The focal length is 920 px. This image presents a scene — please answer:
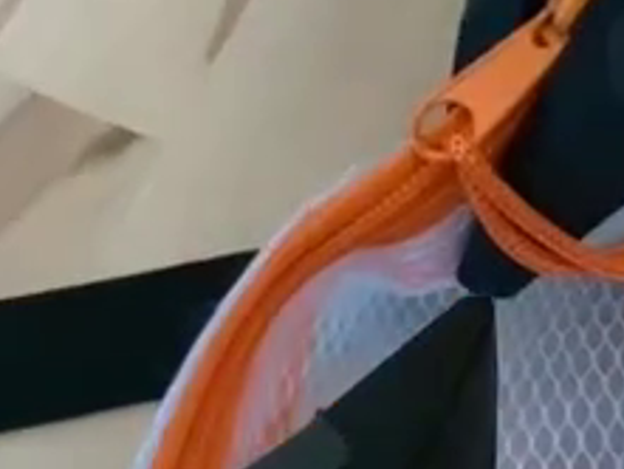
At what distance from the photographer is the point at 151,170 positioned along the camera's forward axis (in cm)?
20.8

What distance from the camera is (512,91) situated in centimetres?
11.9

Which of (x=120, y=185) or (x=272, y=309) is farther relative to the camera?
(x=120, y=185)

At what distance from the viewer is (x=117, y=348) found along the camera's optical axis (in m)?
0.196

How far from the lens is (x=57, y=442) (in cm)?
19.2

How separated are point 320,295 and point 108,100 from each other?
0.333ft

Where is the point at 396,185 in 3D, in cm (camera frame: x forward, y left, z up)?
(12.4, -1.2, 0.7)

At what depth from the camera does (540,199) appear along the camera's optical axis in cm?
12.3

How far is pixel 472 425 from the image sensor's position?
0.267 ft

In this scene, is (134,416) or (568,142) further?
(134,416)

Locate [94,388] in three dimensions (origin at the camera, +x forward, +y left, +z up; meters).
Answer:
(0.194, 0.040, -0.030)

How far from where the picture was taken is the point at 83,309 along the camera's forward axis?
0.653 ft

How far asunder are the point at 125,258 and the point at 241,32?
57 millimetres

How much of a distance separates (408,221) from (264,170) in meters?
0.084

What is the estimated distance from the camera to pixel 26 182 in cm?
20.9

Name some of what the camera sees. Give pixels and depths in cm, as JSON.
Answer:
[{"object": "orange zipper", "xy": [278, 281], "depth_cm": 12.5}]

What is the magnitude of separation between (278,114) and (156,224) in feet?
0.114
